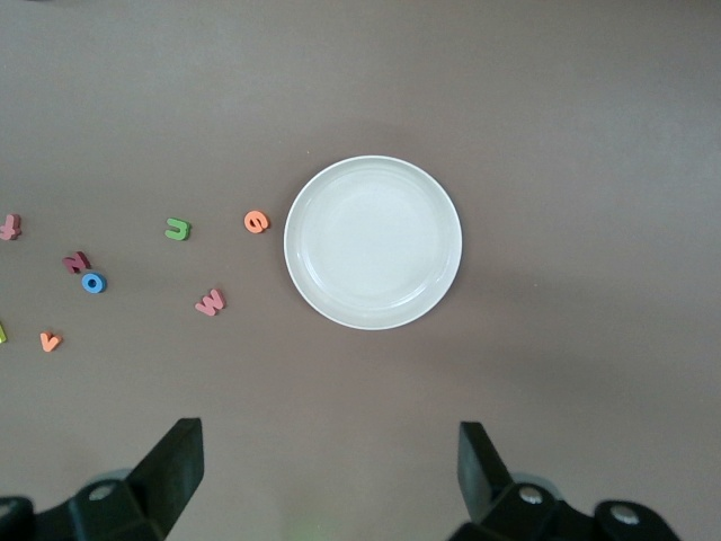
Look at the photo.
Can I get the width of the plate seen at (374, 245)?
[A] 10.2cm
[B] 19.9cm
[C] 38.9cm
[B]
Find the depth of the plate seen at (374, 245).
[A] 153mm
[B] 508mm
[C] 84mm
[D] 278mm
[B]
